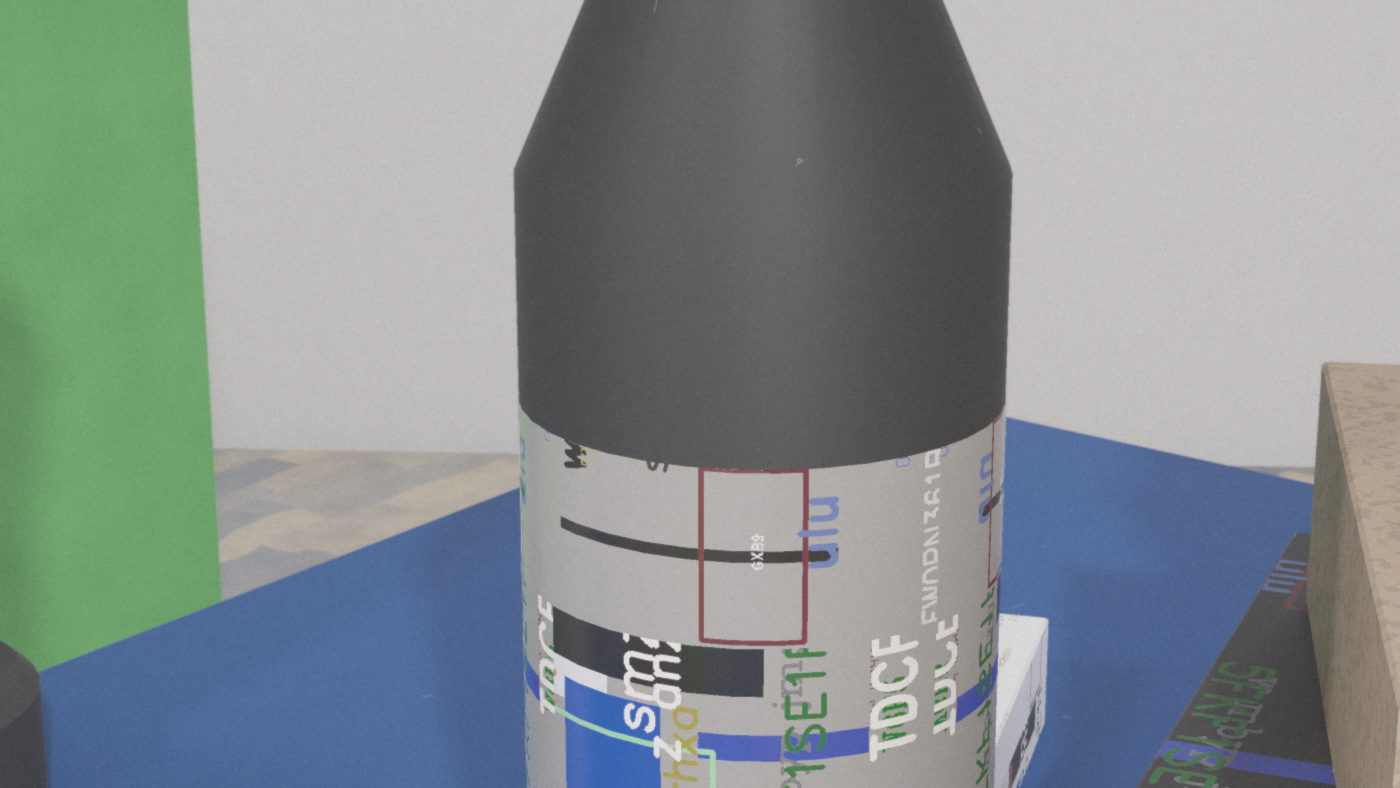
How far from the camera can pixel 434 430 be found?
122.42 inches

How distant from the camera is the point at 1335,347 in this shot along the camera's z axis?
301.8 centimetres

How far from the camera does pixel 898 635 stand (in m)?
0.411

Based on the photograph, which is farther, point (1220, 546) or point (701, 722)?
point (1220, 546)

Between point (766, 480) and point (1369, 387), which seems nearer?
point (766, 480)

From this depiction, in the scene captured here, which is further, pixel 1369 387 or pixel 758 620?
pixel 1369 387

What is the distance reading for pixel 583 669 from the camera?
0.420m

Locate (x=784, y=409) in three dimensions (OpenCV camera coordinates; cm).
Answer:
(1.2, 0.2, 39.5)

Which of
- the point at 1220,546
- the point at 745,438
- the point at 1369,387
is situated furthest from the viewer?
the point at 1220,546

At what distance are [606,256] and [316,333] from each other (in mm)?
2720

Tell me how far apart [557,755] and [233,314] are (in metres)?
2.704

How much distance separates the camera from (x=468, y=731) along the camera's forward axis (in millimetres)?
677

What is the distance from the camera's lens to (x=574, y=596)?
41.7cm

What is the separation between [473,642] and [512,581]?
4.5 cm

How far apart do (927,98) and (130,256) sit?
789 mm

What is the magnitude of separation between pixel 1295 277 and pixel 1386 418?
8.391 ft

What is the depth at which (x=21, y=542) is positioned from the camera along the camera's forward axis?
112.3 centimetres

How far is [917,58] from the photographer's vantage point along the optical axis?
0.399 metres

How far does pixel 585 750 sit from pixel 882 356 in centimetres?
7.8

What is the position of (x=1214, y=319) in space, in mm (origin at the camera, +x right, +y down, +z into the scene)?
(559, -81, 3017)

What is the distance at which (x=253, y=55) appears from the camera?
2996 mm

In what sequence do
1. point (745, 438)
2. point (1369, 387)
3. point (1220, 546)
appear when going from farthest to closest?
point (1220, 546) → point (1369, 387) → point (745, 438)

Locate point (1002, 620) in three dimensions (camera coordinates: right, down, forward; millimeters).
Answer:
(73, 55, 669)
